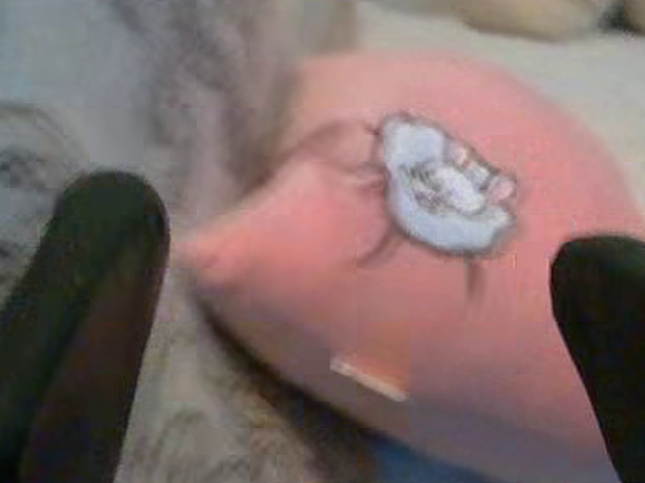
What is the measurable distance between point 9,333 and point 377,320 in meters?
0.214

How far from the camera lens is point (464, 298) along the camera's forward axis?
10.97 inches

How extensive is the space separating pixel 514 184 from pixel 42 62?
23.0cm

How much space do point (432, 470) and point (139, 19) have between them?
24.4 centimetres

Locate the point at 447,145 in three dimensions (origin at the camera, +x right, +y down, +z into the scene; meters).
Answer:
(0.061, -0.047, 0.332)

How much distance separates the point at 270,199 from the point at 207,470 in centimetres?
11.3

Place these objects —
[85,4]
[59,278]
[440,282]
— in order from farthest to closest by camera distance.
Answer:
[440,282] > [85,4] > [59,278]

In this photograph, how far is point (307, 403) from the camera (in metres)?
0.310

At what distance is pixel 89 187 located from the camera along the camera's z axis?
95 millimetres

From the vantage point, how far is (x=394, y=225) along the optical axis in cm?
28.7

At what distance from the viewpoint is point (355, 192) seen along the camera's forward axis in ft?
0.961

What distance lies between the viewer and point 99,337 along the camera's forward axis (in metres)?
0.074

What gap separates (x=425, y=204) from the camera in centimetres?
29.8

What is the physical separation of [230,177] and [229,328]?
9.2 centimetres

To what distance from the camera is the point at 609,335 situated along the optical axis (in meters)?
0.090

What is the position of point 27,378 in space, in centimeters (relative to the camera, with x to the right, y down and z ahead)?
(-2.7, 1.2, 6.2)

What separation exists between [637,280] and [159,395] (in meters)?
0.158

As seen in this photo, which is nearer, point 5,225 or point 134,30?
point 5,225

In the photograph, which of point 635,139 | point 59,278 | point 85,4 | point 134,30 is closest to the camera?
point 59,278

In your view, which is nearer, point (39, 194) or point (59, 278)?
point (59, 278)

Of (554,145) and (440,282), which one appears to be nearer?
(440,282)

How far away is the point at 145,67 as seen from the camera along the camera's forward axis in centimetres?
24.2

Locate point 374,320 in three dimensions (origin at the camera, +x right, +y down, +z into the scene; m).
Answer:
(0.020, 0.031, 0.272)
